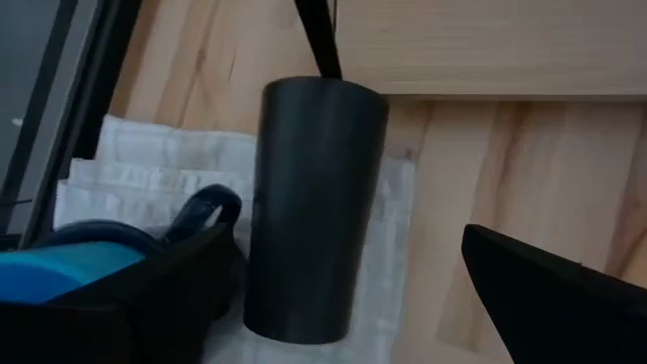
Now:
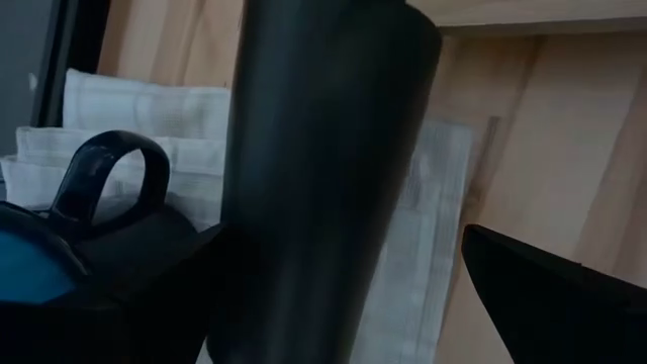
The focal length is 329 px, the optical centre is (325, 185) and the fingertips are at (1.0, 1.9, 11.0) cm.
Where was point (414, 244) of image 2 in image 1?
[383, 245]
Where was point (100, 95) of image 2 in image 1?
[135, 137]
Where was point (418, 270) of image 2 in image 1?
[386, 263]
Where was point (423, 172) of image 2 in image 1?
[385, 193]
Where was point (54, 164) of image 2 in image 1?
[98, 189]
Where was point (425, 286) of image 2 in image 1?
[392, 276]
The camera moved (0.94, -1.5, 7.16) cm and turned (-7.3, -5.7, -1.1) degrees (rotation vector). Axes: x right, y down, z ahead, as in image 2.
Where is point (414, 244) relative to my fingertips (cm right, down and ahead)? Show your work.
In image 1: (383, 245)
Lens distortion: small
Corrected for the turn = (383, 245) rotated by (7.3, 5.7, 1.1) degrees = (416, 205)
Shift in y = 205 - 244 = -39 px
Pixels from centre = 205 - 185 = 20 px
Depth = (focal length * move down - pixels from centre * move ahead) / shift = (329 * (-1.5) - 20 * 7.16) / (-39) = (-493.5 - 143.2) / (-39) = -636.7 / (-39) = 16.3 cm
Right of the camera = (x - centre x) * depth / focal length = (414 - 325) * 16.3 / 329 = 4.4 cm
Down from the camera = (y - centre y) * depth / focal length = (244 - 185) * 16.3 / 329 = 2.9 cm
From the fingertips = (right, down, depth) - fingertips = (4.4, 2.9, 16.3) - (1.0, 1.9, 11.0) = (3.4, 1.0, 5.3) cm
Between the fingers? no
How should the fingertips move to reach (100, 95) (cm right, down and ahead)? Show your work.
In image 1: (135, 137)
Lens distortion: small
Corrected for the turn = (135, 137) rotated by (7.3, 5.7, 1.1) degrees = (173, 93)
Shift in x = 173 - 100 = 73 px
Pixels from centre = 173 - 325 = -152 px
Depth = (focal length * move right - pixels from centre * move ahead) / shift = (329 * 0.94 - (-152) * 7.16) / 73 = (309.26 - (-1088.32)) / 73 = 1397.58 / 73 = 19.1 cm
Right of the camera ≈ -13.2 cm
Down from the camera ≈ -5.3 cm
From the fingertips = (right, down, depth) - fingertips = (-13.2, -5.3, 19.1) - (1.0, 1.9, 11.0) = (-14.2, -7.2, 8.1) cm
Between the fingers? no
